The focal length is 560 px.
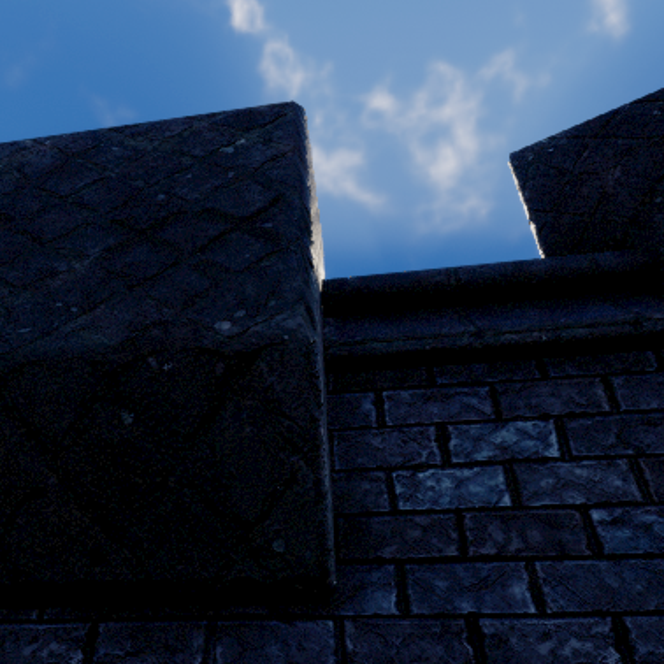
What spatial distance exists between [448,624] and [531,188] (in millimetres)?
2166

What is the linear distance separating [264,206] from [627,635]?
1.64m

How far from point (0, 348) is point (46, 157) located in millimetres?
968

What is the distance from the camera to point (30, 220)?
77.9 inches

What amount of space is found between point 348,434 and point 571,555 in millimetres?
743

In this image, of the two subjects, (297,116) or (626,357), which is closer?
(626,357)

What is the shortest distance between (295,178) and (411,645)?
4.98 feet

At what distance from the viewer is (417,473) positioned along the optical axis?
6.11ft

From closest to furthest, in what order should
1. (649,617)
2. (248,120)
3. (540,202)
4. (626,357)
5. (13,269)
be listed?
1. (649,617)
2. (13,269)
3. (626,357)
4. (248,120)
5. (540,202)

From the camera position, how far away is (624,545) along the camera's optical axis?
5.61 ft

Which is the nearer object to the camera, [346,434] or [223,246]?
[223,246]

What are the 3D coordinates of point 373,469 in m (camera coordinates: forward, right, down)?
(1.87, 0.13, 0.46)

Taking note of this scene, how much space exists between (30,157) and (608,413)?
2.37m

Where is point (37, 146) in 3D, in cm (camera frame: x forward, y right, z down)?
(225, -124, -78)

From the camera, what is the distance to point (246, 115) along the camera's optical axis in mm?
2254

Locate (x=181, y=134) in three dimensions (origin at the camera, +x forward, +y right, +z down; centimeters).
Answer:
(222, -61, -78)

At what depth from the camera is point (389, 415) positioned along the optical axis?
78.4 inches

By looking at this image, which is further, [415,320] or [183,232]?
[415,320]

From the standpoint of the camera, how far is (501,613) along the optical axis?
5.28 feet

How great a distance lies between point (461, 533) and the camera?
174cm

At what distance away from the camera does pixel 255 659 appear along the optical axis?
5.08ft

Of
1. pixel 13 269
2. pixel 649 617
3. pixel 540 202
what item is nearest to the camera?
pixel 649 617

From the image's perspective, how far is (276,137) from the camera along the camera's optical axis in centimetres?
215
